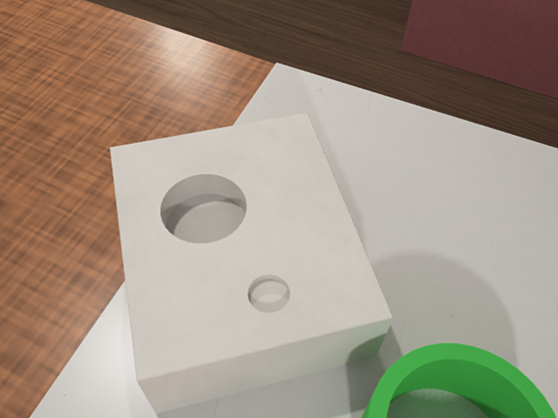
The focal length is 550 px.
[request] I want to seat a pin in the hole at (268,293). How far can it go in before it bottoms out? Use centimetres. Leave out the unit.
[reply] 0.4
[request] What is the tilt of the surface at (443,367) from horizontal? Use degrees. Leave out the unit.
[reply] 90
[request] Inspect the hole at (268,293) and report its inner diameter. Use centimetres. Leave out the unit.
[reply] 2.3
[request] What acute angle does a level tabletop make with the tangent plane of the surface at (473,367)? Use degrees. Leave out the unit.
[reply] 89
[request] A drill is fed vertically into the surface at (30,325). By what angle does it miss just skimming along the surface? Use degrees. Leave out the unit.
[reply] 90
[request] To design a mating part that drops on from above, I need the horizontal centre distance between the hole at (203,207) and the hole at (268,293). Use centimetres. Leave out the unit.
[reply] 6.9
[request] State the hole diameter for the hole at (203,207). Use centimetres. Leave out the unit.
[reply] 5.1
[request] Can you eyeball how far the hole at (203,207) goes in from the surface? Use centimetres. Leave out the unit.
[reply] 2.0
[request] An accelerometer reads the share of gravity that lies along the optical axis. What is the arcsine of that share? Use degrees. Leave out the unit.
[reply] 54
